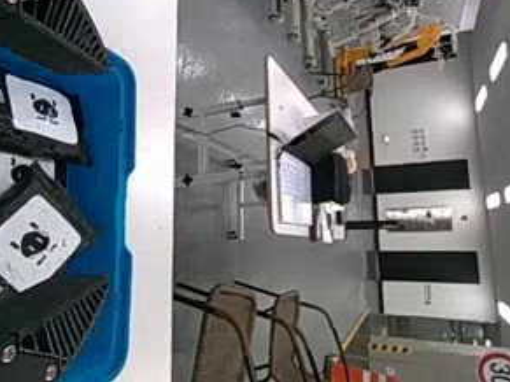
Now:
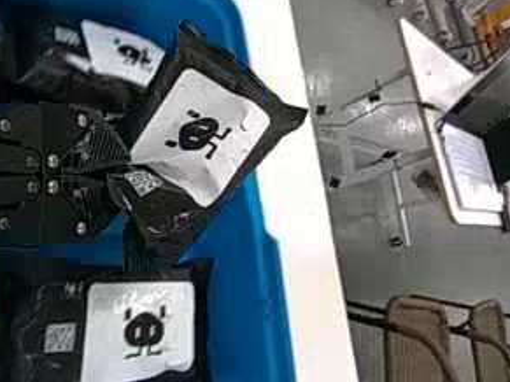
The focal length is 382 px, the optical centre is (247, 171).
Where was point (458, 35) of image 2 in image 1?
[320, 63]
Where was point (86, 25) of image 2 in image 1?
[9, 81]
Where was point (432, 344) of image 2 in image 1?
[237, 325]
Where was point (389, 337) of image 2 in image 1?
[207, 317]
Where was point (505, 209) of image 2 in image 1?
[314, 224]
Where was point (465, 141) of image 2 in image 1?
[297, 167]
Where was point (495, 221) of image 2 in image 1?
[304, 233]
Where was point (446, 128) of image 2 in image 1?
[283, 156]
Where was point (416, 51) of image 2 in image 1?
[275, 88]
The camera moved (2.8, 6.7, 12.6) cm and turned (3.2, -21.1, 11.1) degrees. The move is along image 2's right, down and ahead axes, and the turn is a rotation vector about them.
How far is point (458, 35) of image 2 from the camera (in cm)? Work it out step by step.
In image 1: (320, 63)
Lens distortion: small
Corrected for the turn = (320, 63) rotated by (-3.2, 21.1, -11.1) degrees = (456, 44)
Shift in y = 44 - 35 = 9 px, too small to triangulate
Depth ~ 438.5 cm
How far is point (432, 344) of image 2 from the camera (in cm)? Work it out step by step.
In image 1: (237, 325)
Lens distortion: small
Corrected for the turn = (237, 325) rotated by (-3.2, 21.1, -11.1) degrees = (420, 348)
Shift in x = 420 - 432 = -12 px
Pixels from centre = 420 - 247 = 173 px
Depth = (focal length * move right - pixels from centre * move ahead) / shift = (382 * 2.8 - 173 * 12.6) / (-12) = (1069.6 - 2179.8) / (-12) = -1110.2 / (-12) = 92.5 cm
